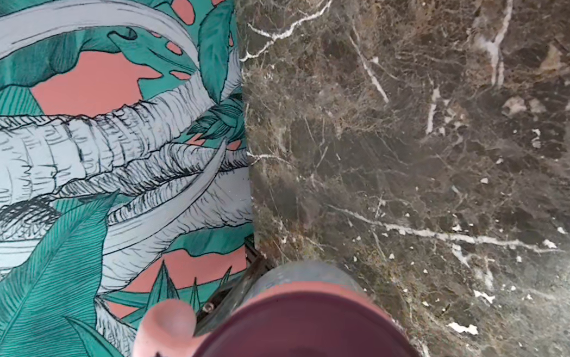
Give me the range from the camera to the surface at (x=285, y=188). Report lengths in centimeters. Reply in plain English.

The surface at (x=285, y=188) lies at roughly 59.6cm from the camera.

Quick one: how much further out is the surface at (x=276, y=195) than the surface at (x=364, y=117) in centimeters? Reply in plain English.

In this image, the surface at (x=276, y=195) is behind the surface at (x=364, y=117) by roughly 23.6cm.

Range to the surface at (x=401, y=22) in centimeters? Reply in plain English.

The depth of the surface at (x=401, y=22) is 31.9cm.

